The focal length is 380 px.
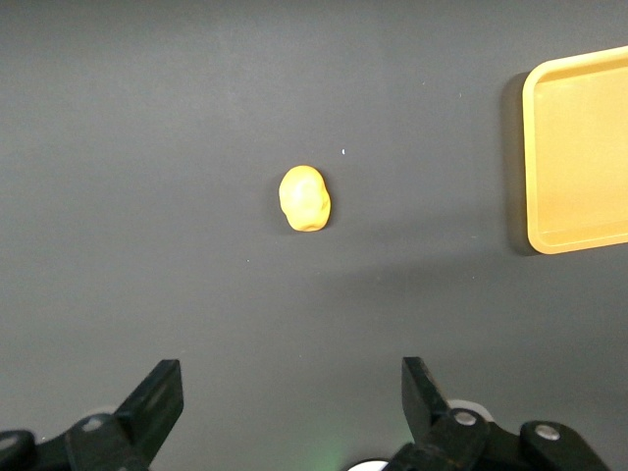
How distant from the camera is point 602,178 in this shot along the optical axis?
0.54m

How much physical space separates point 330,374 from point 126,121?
0.50 meters

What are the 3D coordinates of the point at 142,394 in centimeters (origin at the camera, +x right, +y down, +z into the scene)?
(-5.6, 5.0, 12.1)

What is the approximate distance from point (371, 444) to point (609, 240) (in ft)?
1.65

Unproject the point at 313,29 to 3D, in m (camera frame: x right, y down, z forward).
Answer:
(-0.005, -0.280, 0.505)

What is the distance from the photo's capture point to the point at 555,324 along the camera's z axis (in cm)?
60.4

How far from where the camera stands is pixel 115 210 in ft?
1.88

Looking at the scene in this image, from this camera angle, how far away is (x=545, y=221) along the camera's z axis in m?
0.56

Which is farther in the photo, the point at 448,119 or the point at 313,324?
the point at 313,324

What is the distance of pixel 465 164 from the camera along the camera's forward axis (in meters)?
0.55

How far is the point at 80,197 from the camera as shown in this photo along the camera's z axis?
0.57 m

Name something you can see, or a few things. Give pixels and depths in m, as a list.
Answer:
- potato [305,198]: 0.511 m

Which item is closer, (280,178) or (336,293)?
(280,178)

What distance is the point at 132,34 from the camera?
1.674ft

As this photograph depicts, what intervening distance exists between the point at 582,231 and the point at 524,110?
0.20 meters

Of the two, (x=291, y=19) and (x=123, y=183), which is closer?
(x=291, y=19)

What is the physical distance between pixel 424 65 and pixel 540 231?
0.29 m

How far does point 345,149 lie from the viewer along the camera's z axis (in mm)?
544
